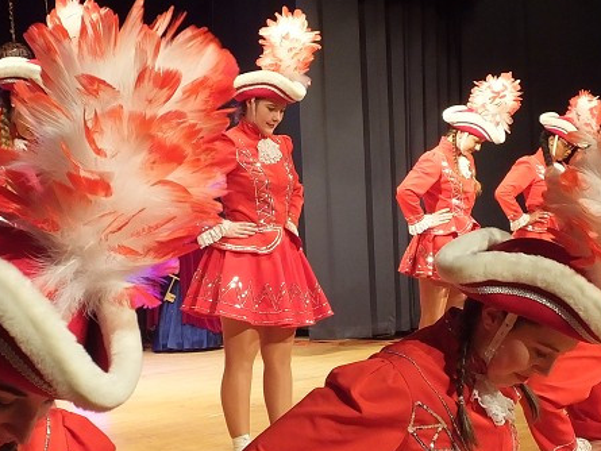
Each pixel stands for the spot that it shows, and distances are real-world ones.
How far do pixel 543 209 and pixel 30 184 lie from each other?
1157 mm

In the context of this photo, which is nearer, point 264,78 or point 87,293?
point 87,293

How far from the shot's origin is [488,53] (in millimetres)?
11319

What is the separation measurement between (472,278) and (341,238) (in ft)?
26.0

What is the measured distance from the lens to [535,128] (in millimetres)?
11242

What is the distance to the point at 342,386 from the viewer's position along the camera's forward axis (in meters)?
1.88

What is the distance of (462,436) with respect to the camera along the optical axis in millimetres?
1931

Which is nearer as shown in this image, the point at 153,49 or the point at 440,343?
the point at 153,49

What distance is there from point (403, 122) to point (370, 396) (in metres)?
8.80

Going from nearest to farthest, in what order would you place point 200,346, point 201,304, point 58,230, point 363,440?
point 58,230 → point 363,440 → point 201,304 → point 200,346

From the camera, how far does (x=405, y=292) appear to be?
415 inches

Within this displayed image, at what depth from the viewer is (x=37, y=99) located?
1.08 m

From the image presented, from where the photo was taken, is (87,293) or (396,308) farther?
(396,308)

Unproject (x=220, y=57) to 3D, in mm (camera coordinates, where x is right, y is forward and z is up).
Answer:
(-83, 1201, 172)

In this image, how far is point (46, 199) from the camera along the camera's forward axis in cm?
106

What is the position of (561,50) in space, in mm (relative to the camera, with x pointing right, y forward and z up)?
(2423, 10926, 1610)

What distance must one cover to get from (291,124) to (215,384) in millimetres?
3118

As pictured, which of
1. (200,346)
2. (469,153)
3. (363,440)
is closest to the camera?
(363,440)

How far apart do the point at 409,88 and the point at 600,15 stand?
6.03ft

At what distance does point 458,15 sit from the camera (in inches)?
449

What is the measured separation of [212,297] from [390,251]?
6239 millimetres

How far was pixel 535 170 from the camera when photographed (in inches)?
275

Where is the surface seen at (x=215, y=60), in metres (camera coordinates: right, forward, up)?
(-0.09, 1.19, 0.17)
